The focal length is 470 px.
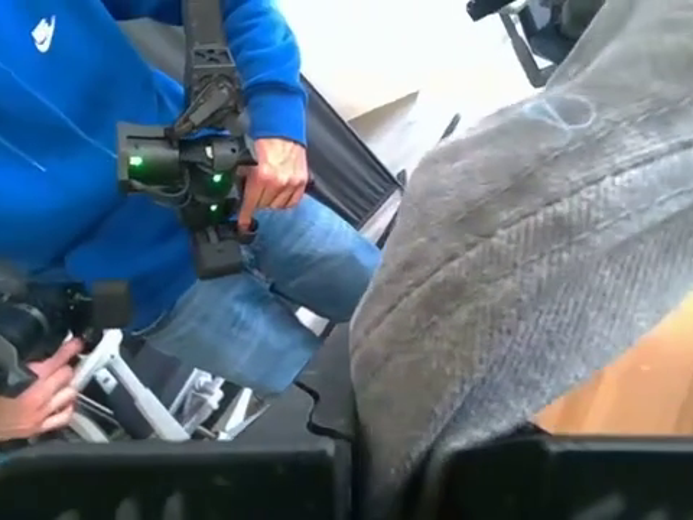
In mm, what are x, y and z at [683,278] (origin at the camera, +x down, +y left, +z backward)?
(3, -56, -80)

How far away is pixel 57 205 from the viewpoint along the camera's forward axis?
0.522 metres

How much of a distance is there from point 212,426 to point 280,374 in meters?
1.057

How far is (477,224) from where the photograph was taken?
7.3 cm

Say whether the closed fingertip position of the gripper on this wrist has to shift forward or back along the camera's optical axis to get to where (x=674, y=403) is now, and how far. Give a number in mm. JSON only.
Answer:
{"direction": "forward", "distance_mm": 97}

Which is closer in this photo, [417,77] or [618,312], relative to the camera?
[618,312]

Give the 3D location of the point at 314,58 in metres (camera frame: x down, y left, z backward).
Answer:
(-1.331, 0.217, -3.055)

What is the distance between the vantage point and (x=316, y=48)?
2981mm

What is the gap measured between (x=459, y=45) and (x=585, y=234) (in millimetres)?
3077

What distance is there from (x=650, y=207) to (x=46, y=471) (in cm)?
8.4

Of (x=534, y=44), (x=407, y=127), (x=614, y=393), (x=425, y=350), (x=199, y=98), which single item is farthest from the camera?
(x=407, y=127)

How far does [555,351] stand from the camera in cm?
7.3

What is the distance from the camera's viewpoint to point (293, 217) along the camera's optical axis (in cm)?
76.3

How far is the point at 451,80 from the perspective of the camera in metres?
2.860

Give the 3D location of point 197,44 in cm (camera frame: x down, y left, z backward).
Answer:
(-23.8, 16.5, -50.2)

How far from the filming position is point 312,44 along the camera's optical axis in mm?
2959

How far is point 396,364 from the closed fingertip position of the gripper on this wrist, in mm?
37

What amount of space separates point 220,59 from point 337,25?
262.3cm

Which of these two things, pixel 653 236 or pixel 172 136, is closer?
pixel 653 236

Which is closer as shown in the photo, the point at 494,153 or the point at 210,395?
the point at 494,153

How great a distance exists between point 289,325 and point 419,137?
203.1 cm

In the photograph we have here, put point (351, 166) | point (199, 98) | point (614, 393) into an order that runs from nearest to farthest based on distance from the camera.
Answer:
1. point (614, 393)
2. point (199, 98)
3. point (351, 166)

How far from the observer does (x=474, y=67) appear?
274.5 centimetres

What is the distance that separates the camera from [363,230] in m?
2.368

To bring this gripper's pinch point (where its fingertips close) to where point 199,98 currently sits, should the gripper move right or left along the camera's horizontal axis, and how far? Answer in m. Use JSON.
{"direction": "left", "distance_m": 0.163}

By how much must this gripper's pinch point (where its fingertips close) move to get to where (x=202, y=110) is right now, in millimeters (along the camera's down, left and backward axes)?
(-180, 160, -384)

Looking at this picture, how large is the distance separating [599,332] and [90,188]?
1.930 feet
